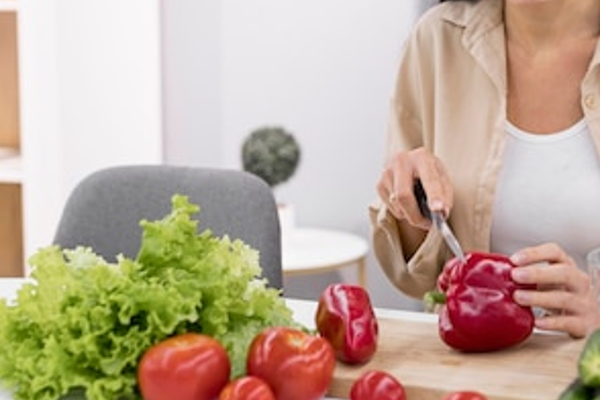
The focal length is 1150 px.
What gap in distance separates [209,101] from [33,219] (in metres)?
0.64

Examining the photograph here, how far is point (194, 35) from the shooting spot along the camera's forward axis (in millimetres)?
3524

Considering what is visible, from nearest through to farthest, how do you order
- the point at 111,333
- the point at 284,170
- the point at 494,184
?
the point at 111,333 → the point at 494,184 → the point at 284,170

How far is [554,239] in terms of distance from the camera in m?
1.71

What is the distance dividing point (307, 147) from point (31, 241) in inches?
31.9

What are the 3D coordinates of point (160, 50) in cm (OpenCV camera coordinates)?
(-43, -46, 358)

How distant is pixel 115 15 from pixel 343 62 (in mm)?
668

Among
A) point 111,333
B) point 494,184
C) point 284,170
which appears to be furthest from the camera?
point 284,170

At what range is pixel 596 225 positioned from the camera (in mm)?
1694

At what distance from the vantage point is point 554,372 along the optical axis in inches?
44.7

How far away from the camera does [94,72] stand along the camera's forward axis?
332 centimetres

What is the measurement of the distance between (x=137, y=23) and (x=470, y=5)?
5.79 ft

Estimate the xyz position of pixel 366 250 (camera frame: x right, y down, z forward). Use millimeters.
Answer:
(175, 131, 3041)

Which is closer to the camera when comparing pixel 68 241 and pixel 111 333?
pixel 111 333

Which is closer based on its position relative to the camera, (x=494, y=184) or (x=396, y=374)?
(x=396, y=374)

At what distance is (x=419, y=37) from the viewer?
189 cm

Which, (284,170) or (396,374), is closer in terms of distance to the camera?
(396,374)

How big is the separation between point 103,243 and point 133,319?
2.58 ft

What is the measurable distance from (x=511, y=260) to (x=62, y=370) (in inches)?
19.0

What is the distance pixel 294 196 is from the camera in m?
3.42

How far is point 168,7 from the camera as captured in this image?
3540mm

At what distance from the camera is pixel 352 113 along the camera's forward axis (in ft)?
10.9

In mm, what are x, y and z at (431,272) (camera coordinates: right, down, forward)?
(203, 112, 1773)
